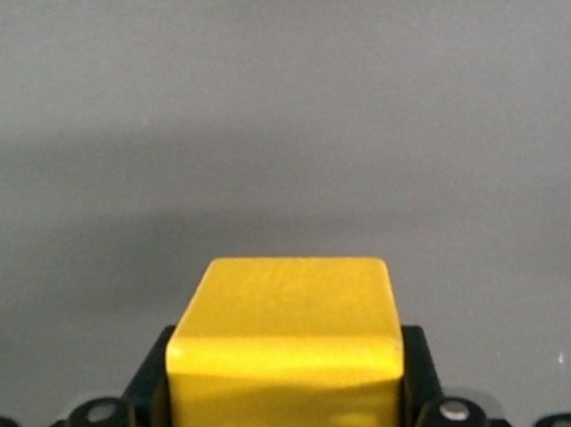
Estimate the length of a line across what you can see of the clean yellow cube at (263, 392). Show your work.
True size ≈ 4.9 cm
Endpoints: (170, 392), (402, 392)
Size in the image = 402 − 170 = 232 px
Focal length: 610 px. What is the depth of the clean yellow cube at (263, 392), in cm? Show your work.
Depth = focal length × true size / size in the image = 610 × 4.9 / 232 = 12.9 cm
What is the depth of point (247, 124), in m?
0.372
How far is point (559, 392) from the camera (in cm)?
41.8
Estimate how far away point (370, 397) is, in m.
0.127
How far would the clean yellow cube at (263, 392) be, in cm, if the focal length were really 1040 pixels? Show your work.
Depth = focal length × true size / size in the image = 1040 × 4.9 / 232 = 22.0 cm
